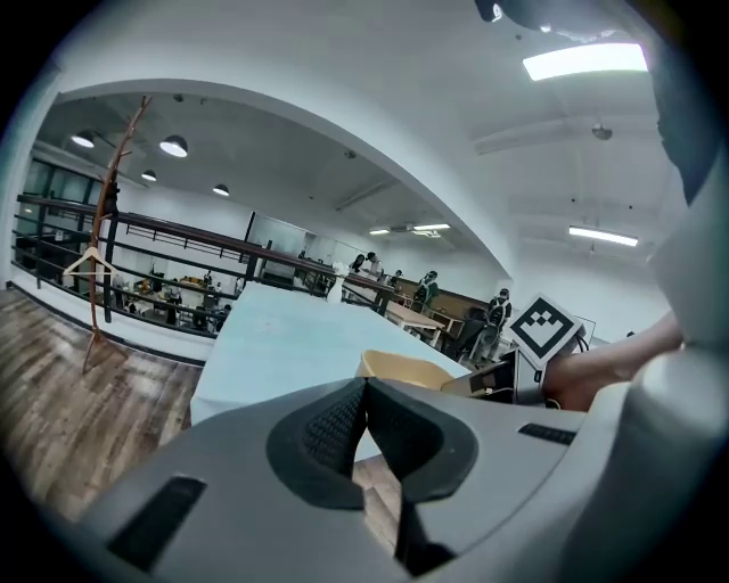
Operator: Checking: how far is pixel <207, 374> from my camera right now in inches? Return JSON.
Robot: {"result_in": 10.1}
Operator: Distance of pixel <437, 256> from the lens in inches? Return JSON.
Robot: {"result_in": 213.1}
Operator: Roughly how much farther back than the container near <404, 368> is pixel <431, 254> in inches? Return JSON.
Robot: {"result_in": 212.3}
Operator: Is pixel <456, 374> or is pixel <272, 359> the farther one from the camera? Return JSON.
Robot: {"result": "pixel <456, 374>"}
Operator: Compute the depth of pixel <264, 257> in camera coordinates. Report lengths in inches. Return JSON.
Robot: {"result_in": 46.5}
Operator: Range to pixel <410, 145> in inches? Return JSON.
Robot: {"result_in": 56.7}
